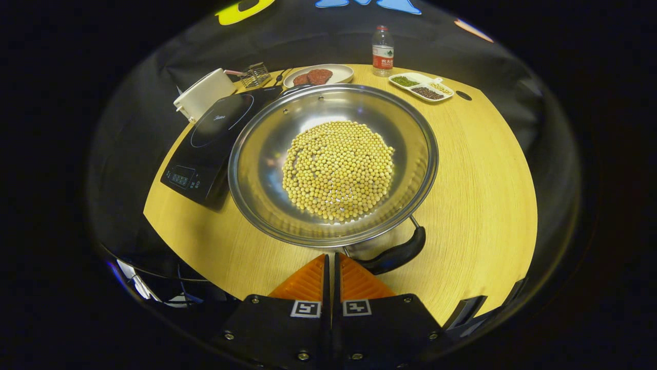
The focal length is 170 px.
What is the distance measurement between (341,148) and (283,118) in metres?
0.110

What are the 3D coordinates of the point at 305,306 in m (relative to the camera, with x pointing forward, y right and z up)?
(0.062, -0.012, -0.067)

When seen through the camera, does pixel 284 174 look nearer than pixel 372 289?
No

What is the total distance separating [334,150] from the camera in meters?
0.233

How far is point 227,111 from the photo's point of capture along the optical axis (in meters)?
0.298

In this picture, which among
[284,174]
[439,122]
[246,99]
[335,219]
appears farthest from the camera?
[246,99]

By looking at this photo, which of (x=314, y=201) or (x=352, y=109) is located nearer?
(x=314, y=201)

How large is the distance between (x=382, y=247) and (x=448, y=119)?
1.090 feet

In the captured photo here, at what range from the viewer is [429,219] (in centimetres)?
19.1

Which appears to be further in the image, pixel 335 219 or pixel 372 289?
pixel 335 219

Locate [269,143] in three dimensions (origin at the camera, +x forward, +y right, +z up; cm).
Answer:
(22.9, -9.1, 7.8)

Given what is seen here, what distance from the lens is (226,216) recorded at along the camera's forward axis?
0.240 meters

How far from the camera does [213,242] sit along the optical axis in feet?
0.733

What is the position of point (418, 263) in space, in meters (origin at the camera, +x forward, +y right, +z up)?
(0.169, 0.113, -0.108)

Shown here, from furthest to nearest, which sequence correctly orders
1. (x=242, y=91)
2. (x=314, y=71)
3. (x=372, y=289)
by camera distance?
1. (x=242, y=91)
2. (x=314, y=71)
3. (x=372, y=289)

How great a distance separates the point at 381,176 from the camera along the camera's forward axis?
206 millimetres

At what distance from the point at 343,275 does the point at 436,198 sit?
18.2 centimetres

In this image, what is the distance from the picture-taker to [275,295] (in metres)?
0.077

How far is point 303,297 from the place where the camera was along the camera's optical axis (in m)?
0.078

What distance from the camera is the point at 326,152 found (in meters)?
0.234

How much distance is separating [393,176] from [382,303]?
0.173m

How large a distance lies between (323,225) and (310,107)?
0.208 meters

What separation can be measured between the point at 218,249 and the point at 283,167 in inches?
7.67
